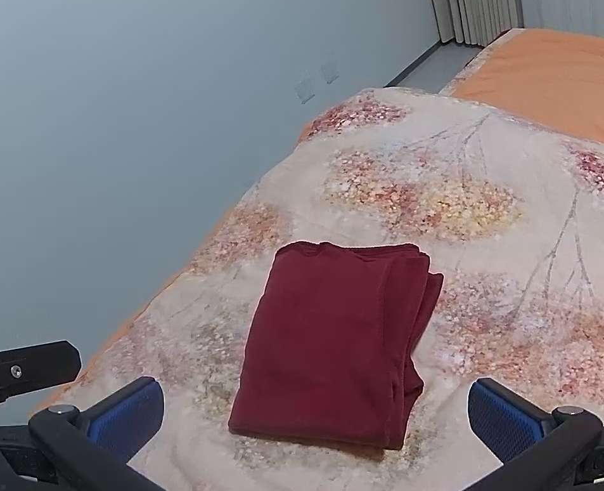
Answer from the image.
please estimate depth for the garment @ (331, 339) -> 0.52 metres
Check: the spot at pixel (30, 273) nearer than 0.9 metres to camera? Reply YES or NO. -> NO
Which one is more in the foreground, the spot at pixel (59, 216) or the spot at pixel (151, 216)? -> The spot at pixel (59, 216)
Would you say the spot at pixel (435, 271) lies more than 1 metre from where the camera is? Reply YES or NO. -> NO
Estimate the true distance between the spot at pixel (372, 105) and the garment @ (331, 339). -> 0.46 metres
